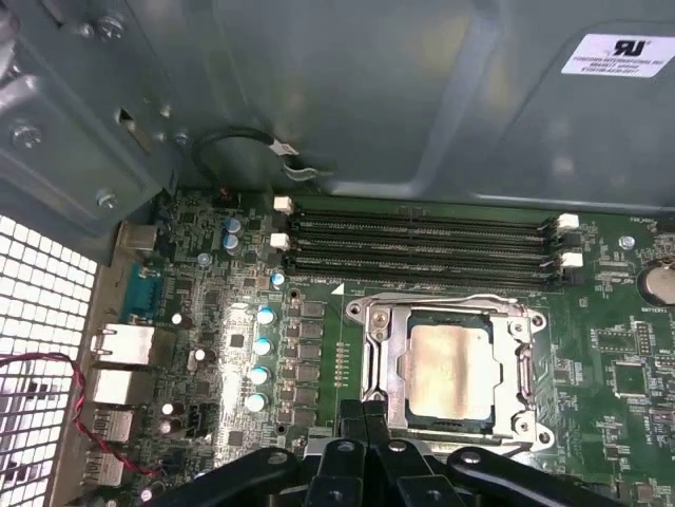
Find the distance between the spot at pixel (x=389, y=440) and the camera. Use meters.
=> 0.120
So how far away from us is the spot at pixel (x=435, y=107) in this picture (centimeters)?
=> 16.1
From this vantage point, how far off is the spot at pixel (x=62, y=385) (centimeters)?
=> 16.6
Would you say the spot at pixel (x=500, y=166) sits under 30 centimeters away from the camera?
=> Yes
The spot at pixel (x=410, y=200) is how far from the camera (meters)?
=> 0.235
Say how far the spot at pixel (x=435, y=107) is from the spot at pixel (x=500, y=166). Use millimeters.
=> 55
